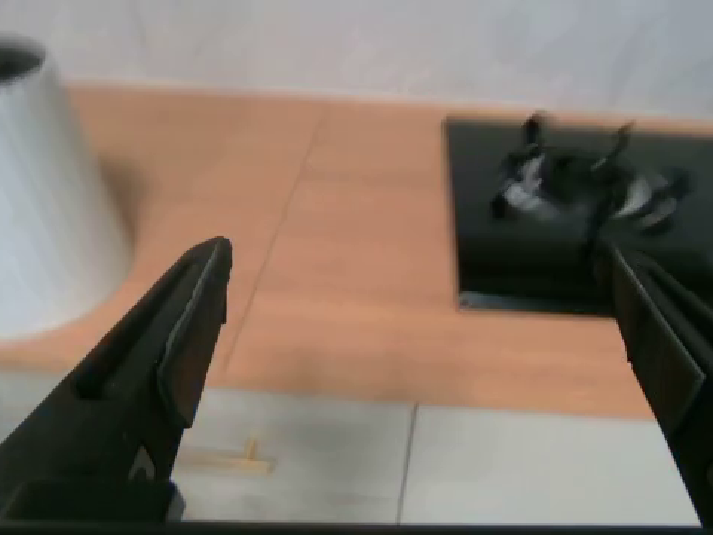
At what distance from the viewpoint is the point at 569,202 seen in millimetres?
550

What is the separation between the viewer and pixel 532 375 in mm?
379

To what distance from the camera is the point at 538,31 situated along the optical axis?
0.746 meters

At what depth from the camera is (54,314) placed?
1.346 ft

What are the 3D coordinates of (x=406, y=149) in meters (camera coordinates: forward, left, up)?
(0.642, -0.067, 0.157)

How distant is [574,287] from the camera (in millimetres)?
451

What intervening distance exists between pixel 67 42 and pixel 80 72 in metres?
0.050

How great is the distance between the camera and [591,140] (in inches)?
25.62

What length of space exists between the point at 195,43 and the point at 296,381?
2.258 ft

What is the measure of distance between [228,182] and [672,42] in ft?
2.343

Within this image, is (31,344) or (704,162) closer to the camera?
(31,344)

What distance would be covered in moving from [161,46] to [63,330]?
2.016 feet

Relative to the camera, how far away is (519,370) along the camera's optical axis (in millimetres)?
381

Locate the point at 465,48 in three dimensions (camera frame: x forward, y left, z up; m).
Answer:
(0.777, -0.178, 0.357)

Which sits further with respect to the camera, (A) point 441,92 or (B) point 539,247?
(A) point 441,92

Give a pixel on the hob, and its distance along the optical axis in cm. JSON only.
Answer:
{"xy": [577, 223], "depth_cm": 52.2}

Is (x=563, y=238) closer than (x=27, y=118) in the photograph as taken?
No

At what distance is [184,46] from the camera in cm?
83.5
